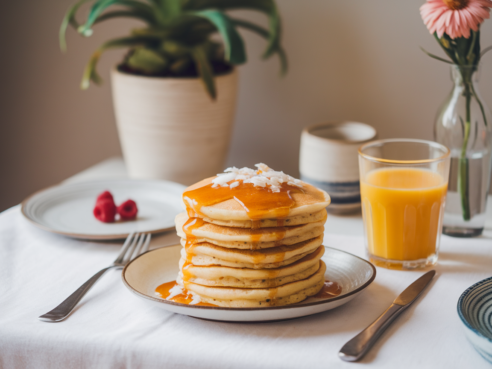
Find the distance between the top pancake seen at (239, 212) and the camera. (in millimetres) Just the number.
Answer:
540
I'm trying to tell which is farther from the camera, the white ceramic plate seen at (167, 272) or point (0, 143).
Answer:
point (0, 143)
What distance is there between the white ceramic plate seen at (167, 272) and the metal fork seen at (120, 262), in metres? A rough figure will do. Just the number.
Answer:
0.05
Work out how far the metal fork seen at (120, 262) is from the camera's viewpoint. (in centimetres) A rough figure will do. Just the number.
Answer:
64
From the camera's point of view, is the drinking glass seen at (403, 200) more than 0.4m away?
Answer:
Yes
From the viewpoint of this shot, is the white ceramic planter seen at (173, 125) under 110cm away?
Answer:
Yes
